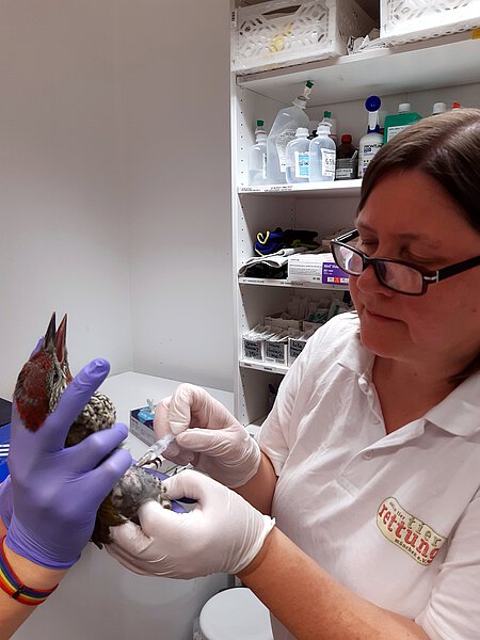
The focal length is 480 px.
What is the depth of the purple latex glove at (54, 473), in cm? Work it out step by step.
Endpoints: (93, 360), (62, 570)
Real size ≈ 19.7 cm
Apparent size = √((93 − 62)² + (570 − 360)²) = 212 px
Distance from the camera = focal length × real size / apparent size = 480 × 19.7 / 212 = 44.6 cm
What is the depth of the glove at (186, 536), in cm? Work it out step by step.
Endpoints: (144, 504), (239, 572)
Real size ≈ 11.3 cm
Apparent size = √((239 − 144)² + (572 − 504)²) = 117 px
Distance from the camera = focal length × real size / apparent size = 480 × 11.3 / 117 = 46.4 cm
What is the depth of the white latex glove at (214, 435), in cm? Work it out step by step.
Endpoints: (162, 399), (246, 482)
Real size ≈ 12.9 cm
Apparent size = √((246 − 162)² + (482 − 399)²) = 118 px
Distance from the camera = focal length × real size / apparent size = 480 × 12.9 / 118 = 52.5 cm
